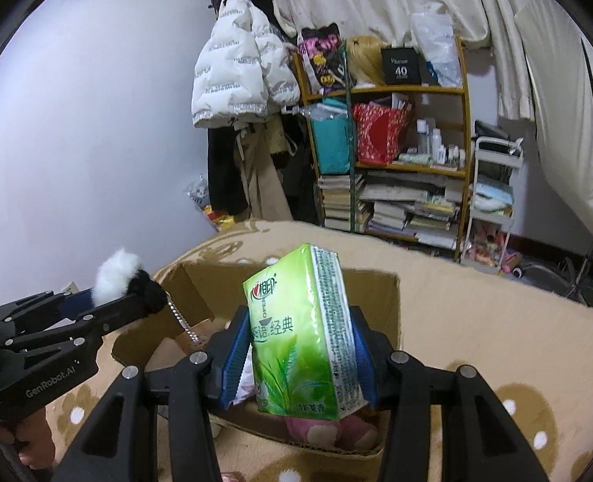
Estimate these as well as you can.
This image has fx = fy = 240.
**Measure the straight-line distance from point x=223, y=182 to point x=215, y=184.
A: 4 cm
B: 2 cm**
A

**Estimate how far from the lens point x=215, y=184 is.
A: 109 cm
B: 57 cm**
A

**Is it point x=439, y=326 or point x=284, y=194 that's farther from the camera?
A: point x=284, y=194
B: point x=439, y=326**
A

**Camera distance of point x=338, y=416?
A: 32 cm
B: 15 cm
C: 3 cm
D: 7 cm**
D

**Quick one: depth of point x=474, y=151?
A: 63 cm
B: 118 cm
C: 34 cm**
A

**How far is it from point x=284, y=194 over to point x=338, y=416?
A: 64 cm
B: 114 cm**
B

**Point x=223, y=182 is how far from the camera?
A: 52 cm
B: 108 cm**
B

